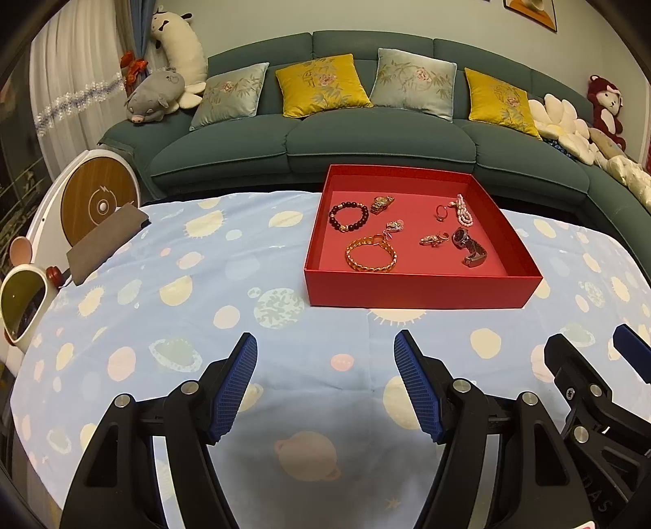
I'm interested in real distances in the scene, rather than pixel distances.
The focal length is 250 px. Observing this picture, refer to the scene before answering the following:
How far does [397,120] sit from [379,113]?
106 mm

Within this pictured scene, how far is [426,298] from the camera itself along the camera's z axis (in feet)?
0.725

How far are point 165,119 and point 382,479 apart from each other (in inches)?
60.84

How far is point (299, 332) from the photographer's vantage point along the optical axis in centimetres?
22.7

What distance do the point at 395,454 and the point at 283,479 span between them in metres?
0.084

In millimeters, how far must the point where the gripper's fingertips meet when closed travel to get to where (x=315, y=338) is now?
95

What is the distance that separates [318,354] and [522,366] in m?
0.197

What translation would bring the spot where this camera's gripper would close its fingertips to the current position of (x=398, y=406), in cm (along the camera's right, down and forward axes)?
(5.6, 6.8, 4.1)

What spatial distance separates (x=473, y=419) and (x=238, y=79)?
59.70 inches

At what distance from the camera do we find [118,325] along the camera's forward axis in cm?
23.5

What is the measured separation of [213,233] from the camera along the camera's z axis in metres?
0.348

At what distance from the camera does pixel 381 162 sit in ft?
2.630

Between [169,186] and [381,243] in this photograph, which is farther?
[169,186]

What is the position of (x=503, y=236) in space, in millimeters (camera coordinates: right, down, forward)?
(227, -48, 266)

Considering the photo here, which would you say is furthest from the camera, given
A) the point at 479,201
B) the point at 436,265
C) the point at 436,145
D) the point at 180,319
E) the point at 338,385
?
the point at 436,145

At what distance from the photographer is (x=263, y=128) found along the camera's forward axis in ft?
2.887

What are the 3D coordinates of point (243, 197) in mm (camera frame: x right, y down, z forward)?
(-148, -135, 414)

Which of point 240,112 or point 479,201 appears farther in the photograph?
point 240,112

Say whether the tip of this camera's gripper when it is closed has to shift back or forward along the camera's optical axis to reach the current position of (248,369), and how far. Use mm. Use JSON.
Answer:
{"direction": "back", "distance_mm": 29}

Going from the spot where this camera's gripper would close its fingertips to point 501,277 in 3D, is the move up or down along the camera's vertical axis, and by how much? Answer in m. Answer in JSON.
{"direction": "up", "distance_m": 0.031}

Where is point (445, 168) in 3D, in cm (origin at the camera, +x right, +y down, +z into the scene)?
(42.5, -37.8, 77.9)

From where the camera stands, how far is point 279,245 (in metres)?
0.317

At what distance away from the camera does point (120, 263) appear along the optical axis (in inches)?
12.69

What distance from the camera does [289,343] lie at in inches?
8.63

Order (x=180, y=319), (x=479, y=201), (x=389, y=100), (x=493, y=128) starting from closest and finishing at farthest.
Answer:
(x=180, y=319), (x=479, y=201), (x=493, y=128), (x=389, y=100)

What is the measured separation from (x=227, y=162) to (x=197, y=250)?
70.3 cm

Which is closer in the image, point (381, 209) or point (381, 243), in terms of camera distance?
point (381, 243)
